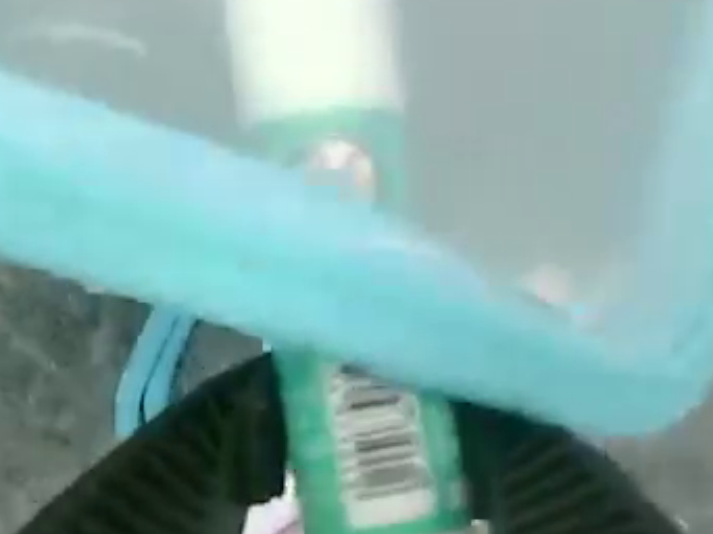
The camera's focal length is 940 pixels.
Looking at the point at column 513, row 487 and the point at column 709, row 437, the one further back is the point at column 709, row 437.
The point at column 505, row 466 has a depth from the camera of 10.4 cm.
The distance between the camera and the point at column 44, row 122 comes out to 9.7 cm.
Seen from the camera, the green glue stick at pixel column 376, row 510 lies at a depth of 11.1 cm.
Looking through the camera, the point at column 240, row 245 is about 9.7 cm away.
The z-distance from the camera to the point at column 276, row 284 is 9.8 cm.
